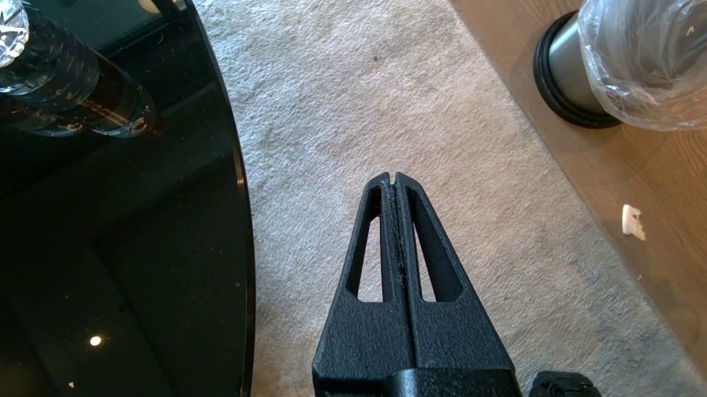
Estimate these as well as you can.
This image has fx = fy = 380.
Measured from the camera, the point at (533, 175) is twenty-seven inches away.
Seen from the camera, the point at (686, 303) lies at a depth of twenty-six inches.
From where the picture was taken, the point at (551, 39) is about twenty-seven inches away.
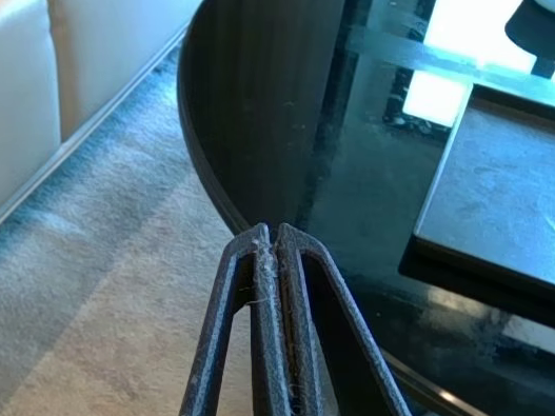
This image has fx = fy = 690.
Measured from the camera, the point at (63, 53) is thirty-nine inches away.
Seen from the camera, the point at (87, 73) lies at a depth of forty-two inches.
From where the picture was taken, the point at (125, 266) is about forty-three inches away.
